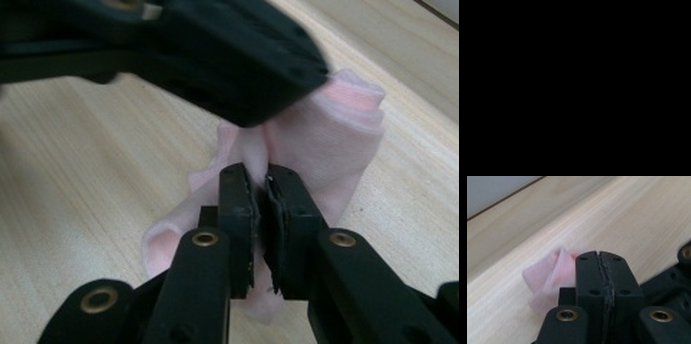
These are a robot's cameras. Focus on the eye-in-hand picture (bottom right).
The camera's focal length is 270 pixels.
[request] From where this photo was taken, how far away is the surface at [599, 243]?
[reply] 192 mm
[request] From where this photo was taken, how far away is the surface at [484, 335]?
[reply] 145 mm
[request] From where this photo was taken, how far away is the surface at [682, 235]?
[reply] 206 mm
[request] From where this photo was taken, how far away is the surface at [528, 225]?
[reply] 195 mm
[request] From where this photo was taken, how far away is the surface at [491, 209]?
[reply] 200 mm
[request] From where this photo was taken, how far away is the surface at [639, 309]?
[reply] 66 mm
